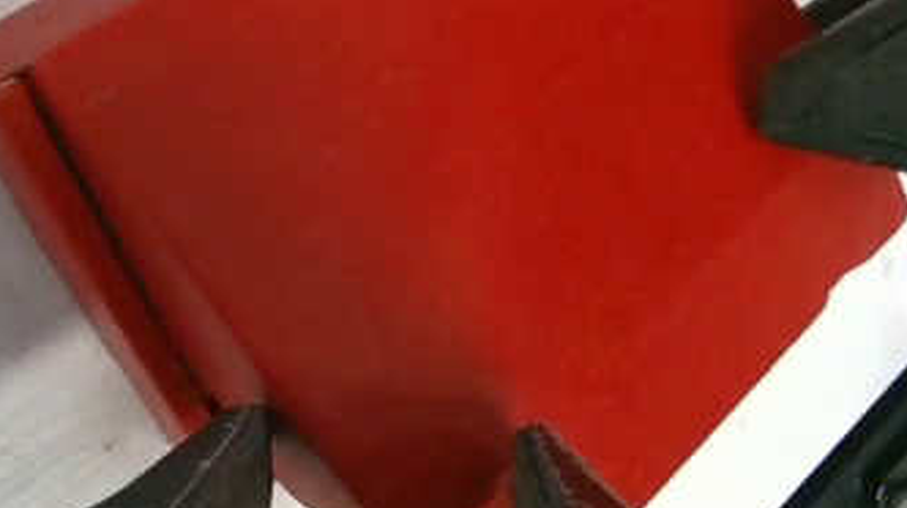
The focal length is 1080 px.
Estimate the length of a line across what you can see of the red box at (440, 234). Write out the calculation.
Real size ~ 12.8 cm
Edges: (147, 404), (803, 26)
Apparent size = sqrt((803 - 147)**2 + (404 - 26)**2) = 757 px
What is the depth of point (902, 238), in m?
0.370
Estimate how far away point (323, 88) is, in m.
0.142
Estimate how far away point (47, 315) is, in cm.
16.8
